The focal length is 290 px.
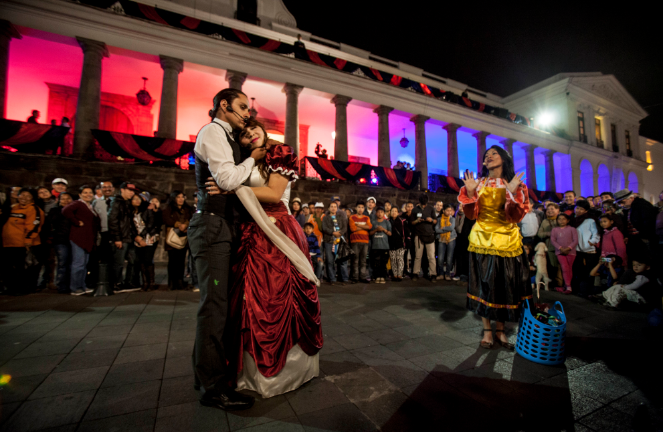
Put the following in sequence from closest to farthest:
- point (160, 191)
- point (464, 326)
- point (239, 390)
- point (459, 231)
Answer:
point (239, 390)
point (464, 326)
point (459, 231)
point (160, 191)

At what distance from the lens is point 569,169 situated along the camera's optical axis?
26.5 m

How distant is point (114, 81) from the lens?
14500 millimetres

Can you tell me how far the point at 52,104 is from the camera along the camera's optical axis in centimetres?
1445

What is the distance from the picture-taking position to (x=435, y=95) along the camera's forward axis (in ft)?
64.0

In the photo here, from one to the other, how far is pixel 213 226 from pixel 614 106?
146ft

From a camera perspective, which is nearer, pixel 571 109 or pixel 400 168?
pixel 400 168

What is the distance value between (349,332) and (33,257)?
19.4ft

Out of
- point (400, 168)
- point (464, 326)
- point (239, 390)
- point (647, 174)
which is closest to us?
point (239, 390)

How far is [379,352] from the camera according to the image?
9.20 feet

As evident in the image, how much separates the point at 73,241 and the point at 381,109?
1575cm

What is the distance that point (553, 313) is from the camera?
9.34 ft

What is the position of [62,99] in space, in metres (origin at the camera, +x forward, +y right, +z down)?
(14.66, -13.41, -5.79)

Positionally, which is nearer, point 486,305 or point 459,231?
point 486,305

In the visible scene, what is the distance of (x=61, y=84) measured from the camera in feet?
48.0

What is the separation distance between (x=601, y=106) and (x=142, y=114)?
41355 mm

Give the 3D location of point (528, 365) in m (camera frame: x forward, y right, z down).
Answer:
(2.63, 1.76, 1.34)

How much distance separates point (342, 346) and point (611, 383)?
85.6 inches

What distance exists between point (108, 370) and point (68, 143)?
12.8 meters

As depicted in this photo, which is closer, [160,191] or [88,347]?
[88,347]

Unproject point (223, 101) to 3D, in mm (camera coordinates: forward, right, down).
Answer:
(2035, -750, -789)

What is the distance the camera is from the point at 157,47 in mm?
12727

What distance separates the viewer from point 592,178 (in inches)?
1101
